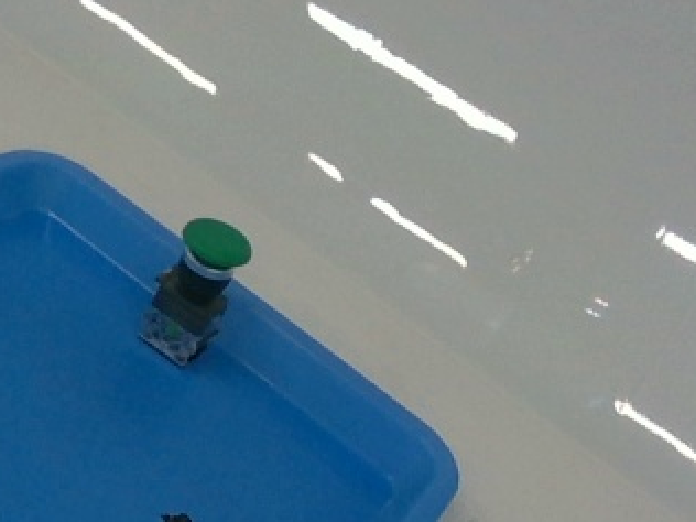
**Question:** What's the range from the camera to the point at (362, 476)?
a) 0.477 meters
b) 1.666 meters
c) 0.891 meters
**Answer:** a

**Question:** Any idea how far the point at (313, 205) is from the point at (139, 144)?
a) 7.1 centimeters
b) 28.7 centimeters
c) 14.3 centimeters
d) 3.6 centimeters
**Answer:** c

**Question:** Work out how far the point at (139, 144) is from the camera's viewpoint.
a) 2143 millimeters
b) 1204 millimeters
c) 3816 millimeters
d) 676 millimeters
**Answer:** d

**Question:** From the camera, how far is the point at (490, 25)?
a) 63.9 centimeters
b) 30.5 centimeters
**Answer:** a

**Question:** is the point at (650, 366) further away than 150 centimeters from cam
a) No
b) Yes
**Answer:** a

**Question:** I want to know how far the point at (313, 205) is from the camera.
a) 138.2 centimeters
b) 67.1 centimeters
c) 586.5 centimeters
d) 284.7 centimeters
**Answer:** b

